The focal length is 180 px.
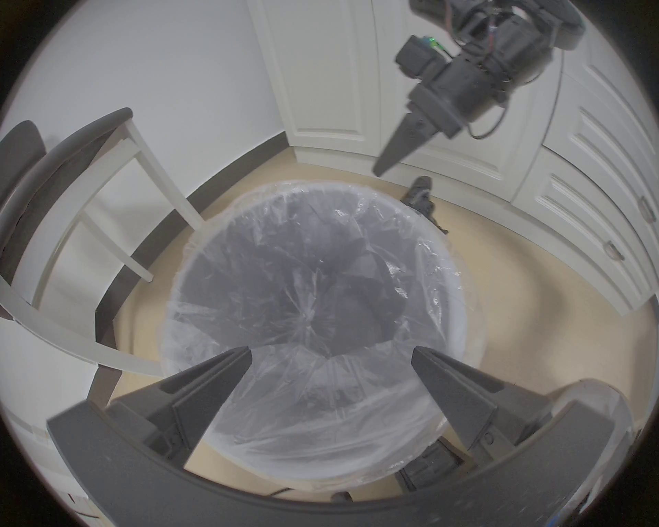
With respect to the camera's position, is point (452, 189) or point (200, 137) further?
point (200, 137)

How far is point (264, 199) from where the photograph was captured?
0.174 meters

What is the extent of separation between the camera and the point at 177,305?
124 mm

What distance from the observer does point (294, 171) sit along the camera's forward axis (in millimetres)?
686

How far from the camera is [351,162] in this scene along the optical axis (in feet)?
1.895

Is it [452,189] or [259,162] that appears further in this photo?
[259,162]

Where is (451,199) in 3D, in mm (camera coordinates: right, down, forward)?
(367, -196, 451)

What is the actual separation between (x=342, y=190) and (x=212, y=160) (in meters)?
0.747

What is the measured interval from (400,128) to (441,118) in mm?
34

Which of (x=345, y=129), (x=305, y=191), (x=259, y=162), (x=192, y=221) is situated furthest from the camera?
(x=259, y=162)

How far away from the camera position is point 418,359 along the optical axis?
0.083 meters

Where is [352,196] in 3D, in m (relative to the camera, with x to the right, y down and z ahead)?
(0.023, -0.066, 0.166)

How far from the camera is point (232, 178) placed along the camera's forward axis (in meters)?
0.704

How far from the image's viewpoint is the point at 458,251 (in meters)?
0.372

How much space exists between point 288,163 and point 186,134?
0.450m

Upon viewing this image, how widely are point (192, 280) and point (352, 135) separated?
22.48 inches

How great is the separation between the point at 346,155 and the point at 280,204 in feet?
1.658

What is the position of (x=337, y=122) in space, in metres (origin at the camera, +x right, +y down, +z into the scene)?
(0.026, -0.443, 0.462)

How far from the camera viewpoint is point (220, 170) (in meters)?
0.640

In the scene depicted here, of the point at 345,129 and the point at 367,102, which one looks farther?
the point at 345,129

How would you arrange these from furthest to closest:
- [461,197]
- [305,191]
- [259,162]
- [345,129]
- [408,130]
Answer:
[259,162] > [345,129] > [461,197] > [305,191] > [408,130]

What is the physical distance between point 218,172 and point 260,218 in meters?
0.703

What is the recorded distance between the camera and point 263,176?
2.352 ft
